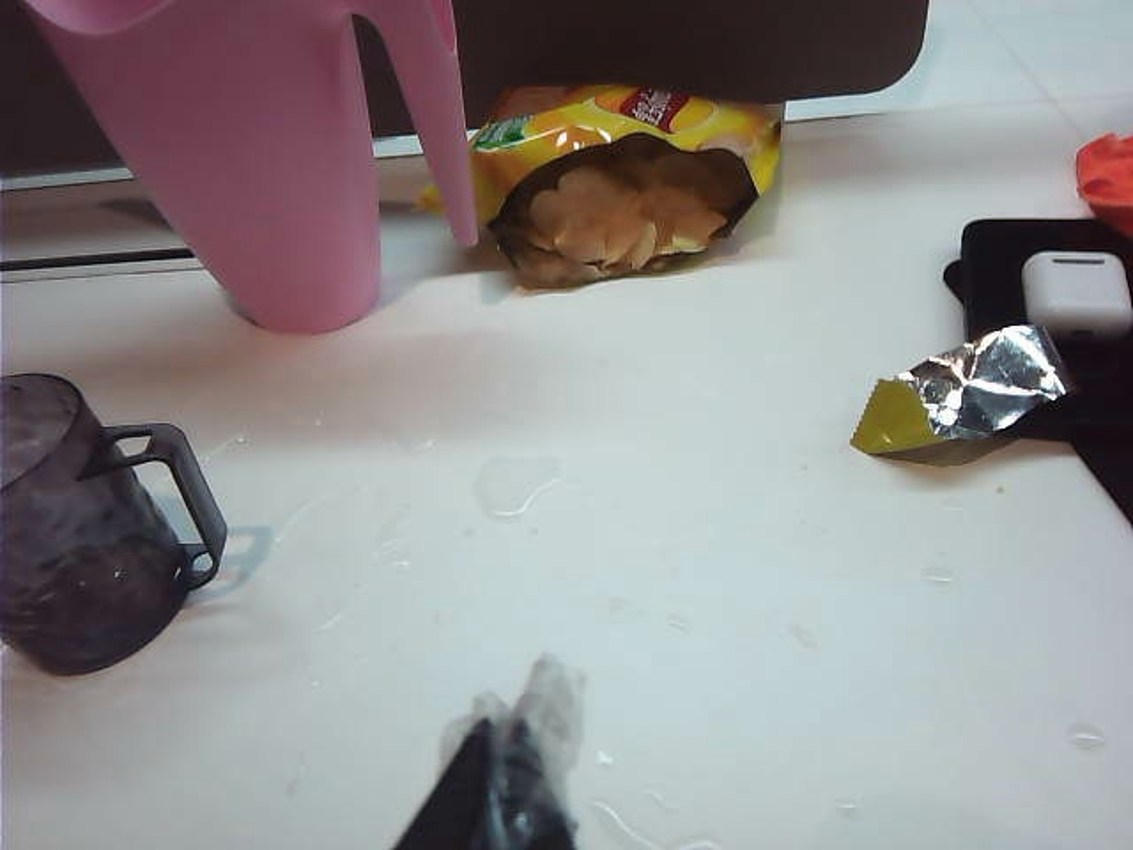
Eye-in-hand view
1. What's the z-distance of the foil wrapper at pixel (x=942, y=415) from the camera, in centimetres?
33.4
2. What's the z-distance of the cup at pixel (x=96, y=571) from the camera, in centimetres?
30.4
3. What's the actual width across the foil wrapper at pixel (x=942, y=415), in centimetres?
4.7
